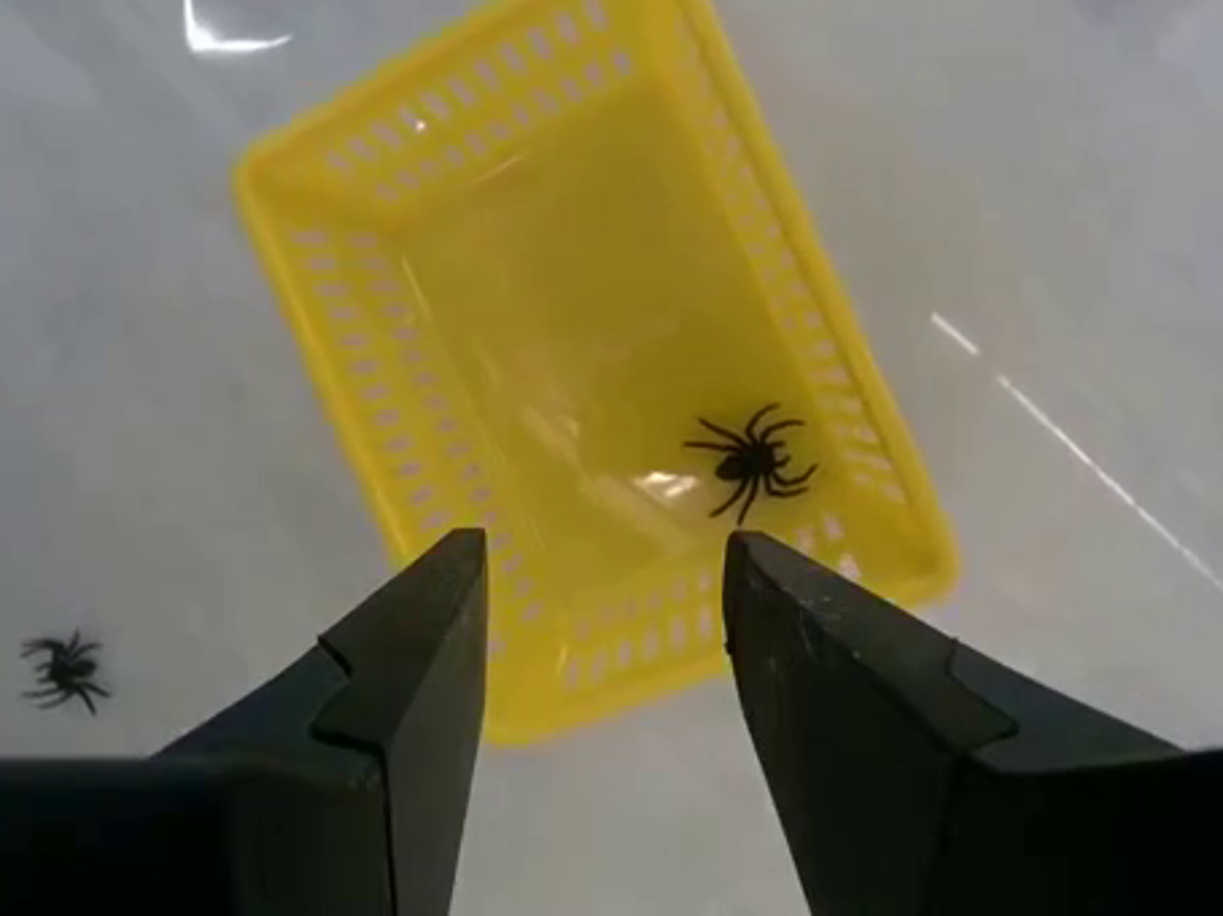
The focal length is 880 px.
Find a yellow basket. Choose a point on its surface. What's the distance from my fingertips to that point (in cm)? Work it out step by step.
Where the fingertips would meet: pixel (631, 580), depth ≈ 10.9 cm
Yellow basket: pixel (362, 195), depth ≈ 23.0 cm
Forward = object depth − fingertip depth = 23.0 − 10.9 = 12.1 cm
Right of the fingertips ≈ -5.9 cm
Down from the fingertips ≈ -8.0 cm
Straight-line distance = √(forward² + right² + down²) = √(12.1² + (-5.9)² + (-8.0)²) = 15.7 cm
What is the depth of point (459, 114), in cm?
21.5
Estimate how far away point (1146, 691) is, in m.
0.22
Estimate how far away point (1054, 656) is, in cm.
22.5
